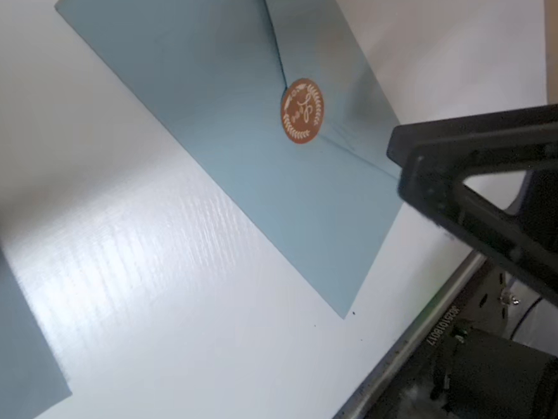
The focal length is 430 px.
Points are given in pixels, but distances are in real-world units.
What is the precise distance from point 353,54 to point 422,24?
73 millimetres

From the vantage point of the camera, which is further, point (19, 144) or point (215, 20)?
point (215, 20)

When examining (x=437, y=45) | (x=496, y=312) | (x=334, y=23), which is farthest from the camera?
(x=496, y=312)

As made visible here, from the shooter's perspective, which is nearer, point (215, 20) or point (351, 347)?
point (215, 20)

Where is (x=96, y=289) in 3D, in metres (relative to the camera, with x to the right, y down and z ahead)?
(-0.068, 0.028, 0.150)

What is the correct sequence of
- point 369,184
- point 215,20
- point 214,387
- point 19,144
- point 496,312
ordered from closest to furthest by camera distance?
1. point 19,144
2. point 215,20
3. point 214,387
4. point 369,184
5. point 496,312

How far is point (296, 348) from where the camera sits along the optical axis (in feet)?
0.79

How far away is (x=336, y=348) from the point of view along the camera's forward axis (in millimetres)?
268

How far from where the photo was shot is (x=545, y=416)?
31.5 cm

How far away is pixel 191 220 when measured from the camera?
0.18 metres

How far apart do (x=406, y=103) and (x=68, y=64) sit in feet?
0.70

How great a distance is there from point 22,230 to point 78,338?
44mm

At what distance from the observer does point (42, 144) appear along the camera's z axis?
5.01 inches

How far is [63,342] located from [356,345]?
0.19 m

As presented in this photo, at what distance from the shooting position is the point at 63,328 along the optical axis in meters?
0.14

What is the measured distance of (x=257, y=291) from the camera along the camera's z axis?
212 mm

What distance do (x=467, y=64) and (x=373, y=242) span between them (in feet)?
0.49

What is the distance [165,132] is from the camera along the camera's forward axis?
16.1 centimetres

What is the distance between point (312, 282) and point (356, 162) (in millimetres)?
68

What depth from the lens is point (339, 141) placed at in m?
0.24

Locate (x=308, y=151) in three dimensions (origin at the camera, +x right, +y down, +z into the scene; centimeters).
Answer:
(1.3, -2.8, 22.3)

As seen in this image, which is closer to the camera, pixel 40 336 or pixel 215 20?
pixel 40 336

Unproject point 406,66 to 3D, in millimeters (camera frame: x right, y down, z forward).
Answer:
(75, -83, 277)
